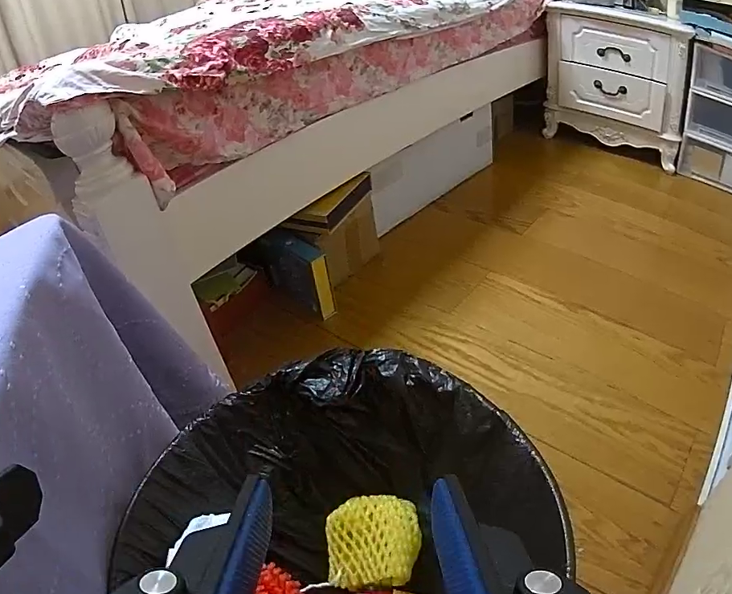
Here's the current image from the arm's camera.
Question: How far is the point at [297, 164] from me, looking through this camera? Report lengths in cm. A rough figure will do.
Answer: 94 centimetres

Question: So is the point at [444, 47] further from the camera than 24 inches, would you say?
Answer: Yes

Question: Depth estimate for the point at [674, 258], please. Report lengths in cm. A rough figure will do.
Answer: 114 centimetres

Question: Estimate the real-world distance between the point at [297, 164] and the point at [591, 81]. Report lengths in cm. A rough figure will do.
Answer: 121 centimetres

